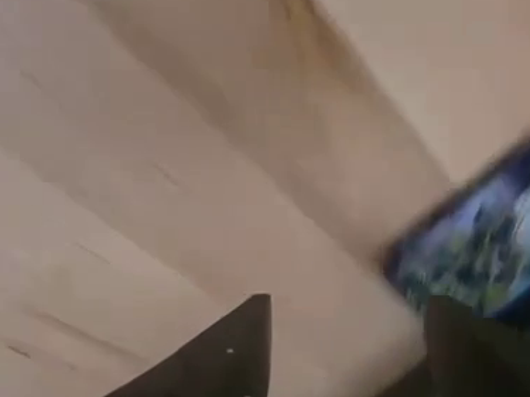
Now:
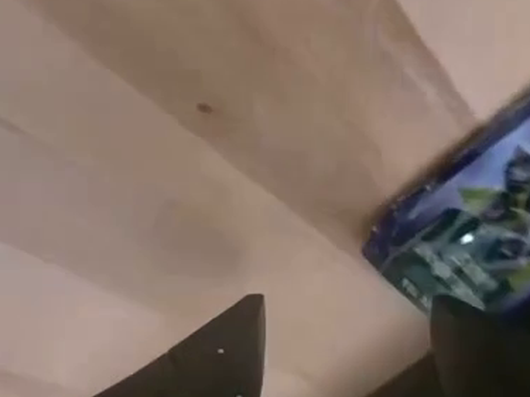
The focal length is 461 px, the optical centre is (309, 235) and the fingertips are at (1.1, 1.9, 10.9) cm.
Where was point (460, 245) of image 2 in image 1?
[446, 270]
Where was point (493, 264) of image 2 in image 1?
[470, 285]
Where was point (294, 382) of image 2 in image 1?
[323, 378]
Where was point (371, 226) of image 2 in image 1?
[384, 255]
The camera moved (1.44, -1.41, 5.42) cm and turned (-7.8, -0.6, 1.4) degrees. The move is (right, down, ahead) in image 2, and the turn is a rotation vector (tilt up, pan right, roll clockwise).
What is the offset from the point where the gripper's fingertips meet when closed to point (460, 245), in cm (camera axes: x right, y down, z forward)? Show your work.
Match in image 1: (446, 270)
Lens distortion: small
With the camera's turn undone = (446, 270) rotated by (7.8, 0.6, -1.4) degrees = (451, 204)
Parallax in y = 204 − 245 = -41 px
Pixels from centre = 204 − 235 = -31 px
Depth = (focal length × move down − pixels from centre × move ahead) ÷ parallax = (461 × (-1.41) − (-31) × 5.42) ÷ (-41) = (-650.01 − (-168.02)) ÷ (-41) = -481.99 ÷ (-41) = 11.8 cm
Right of the camera = (x − centre x) × depth ÷ focal length = (460 − 309) × 11.8 ÷ 461 = 3.9 cm
Down from the camera = (y − centre y) × depth ÷ focal length = (245 − 235) × 11.8 ÷ 461 = 0.3 cm
Offset = (right, down, depth) − fingertips = (3.9, 0.3, 11.8) − (1.1, 1.9, 10.9) = (2.8, -1.6, 0.9) cm
Between the fingers? maybe
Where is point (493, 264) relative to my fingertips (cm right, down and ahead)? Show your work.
Match in image 1: (470, 285)
Lens distortion: small
With the camera's turn undone = (470, 285) rotated by (7.8, 0.6, -1.4) degrees = (475, 218)
Parallax in y = 218 − 264 = -46 px
Pixels from centre = 218 − 235 = -17 px
Depth = (focal length × move down − pixels from centre × move ahead) ÷ parallax = (461 × (-1.41) − (-17) × 5.42) ÷ (-46) = (-650.01 − (-92.14)) ÷ (-46) = -557.87 ÷ (-46) = 12.1 cm
Right of the camera = (x − centre x) × depth ÷ focal length = (493 − 309) × 12.1 ÷ 461 = 4.8 cm
Down from the camera = (y − centre y) × depth ÷ focal length = (264 − 235) × 12.1 ÷ 461 = 0.8 cm
Offset = (right, down, depth) − fingertips = (4.8, 0.8, 12.1) − (1.1, 1.9, 10.9) = (3.7, -1.1, 1.2) cm
Between the fingers? maybe
